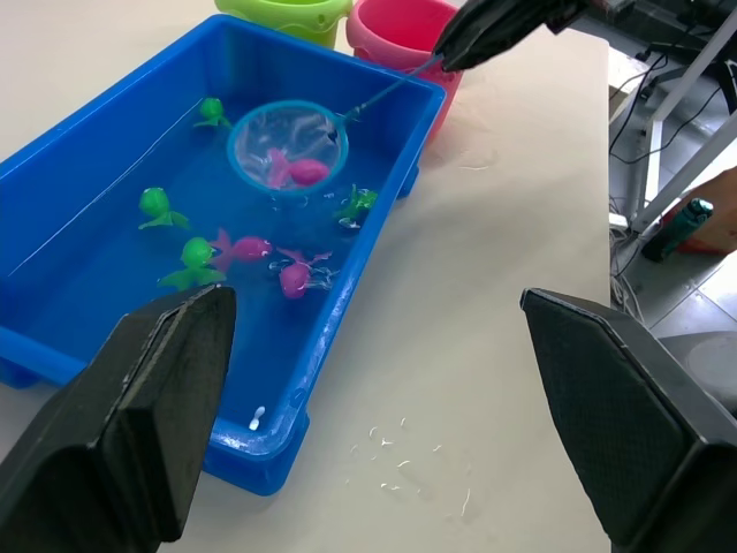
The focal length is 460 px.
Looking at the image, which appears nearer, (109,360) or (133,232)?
(109,360)

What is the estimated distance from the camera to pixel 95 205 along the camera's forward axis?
0.272 m

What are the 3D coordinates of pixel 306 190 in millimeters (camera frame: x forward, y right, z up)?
(285, -39, 55)

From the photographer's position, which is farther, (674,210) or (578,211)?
(674,210)

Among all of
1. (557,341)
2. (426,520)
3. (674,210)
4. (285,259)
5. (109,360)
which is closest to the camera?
(109,360)

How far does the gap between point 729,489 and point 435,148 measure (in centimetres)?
38.9

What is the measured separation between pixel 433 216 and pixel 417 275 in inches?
2.68

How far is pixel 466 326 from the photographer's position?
0.953ft

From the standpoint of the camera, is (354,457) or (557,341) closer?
(557,341)

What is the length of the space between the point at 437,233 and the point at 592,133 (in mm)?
275

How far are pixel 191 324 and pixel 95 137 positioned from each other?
24.3 centimetres

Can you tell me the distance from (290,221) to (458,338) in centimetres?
13.2

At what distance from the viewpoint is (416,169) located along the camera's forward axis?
14.05 inches

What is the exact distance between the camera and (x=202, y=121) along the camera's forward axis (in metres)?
0.344

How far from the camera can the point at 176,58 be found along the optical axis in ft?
1.003

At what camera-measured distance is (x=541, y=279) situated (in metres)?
0.336

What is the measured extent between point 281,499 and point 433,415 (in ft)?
0.297

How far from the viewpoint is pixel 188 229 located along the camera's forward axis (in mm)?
280

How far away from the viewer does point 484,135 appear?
1.460 ft

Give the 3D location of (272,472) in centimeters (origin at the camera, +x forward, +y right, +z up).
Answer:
(19.6, -4.2, -8.5)

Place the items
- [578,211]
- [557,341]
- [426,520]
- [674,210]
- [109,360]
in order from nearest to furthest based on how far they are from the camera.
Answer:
1. [109,360]
2. [557,341]
3. [426,520]
4. [578,211]
5. [674,210]

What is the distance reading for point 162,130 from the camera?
31.4 cm

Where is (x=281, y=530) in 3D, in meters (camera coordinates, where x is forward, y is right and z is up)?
(0.199, -0.039, -0.112)
